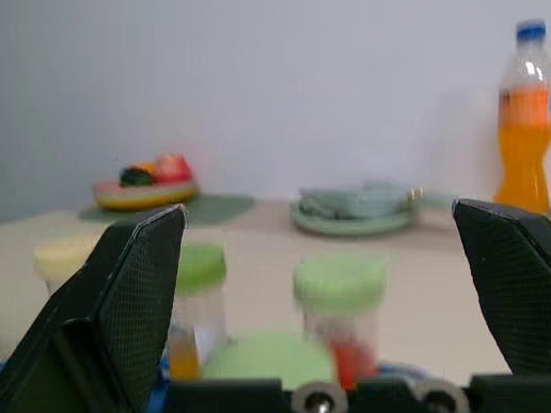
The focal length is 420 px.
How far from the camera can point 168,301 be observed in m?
0.09

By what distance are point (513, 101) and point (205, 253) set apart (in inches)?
18.06

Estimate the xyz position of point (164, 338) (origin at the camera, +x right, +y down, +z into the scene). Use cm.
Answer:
(-2.3, 2.7, 8.7)

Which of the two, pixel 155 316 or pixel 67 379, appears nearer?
pixel 67 379

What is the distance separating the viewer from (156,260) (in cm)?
8.4

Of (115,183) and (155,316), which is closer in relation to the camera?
(155,316)

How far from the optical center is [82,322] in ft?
0.20

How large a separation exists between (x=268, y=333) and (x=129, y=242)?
5.3 centimetres

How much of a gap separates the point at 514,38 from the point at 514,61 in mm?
78

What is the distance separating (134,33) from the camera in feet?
2.79

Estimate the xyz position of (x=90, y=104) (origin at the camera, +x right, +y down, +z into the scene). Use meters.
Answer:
(-0.417, -0.232, 0.955)

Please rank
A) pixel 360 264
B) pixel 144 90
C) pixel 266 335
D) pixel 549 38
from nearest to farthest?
1. pixel 266 335
2. pixel 360 264
3. pixel 549 38
4. pixel 144 90

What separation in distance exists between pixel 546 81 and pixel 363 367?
0.47 metres

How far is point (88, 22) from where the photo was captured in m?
0.90

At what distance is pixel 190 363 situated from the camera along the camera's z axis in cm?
18.4

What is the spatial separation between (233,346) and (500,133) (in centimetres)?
51.5

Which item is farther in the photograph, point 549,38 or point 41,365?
point 549,38

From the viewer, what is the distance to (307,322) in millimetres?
156

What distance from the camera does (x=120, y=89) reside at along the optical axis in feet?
2.96

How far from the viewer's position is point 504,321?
8.0cm

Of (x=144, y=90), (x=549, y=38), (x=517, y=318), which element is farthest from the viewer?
(x=144, y=90)

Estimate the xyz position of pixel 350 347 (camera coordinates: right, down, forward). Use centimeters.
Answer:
(2.8, 5.2, 15.4)

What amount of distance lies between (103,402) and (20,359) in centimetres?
1.6
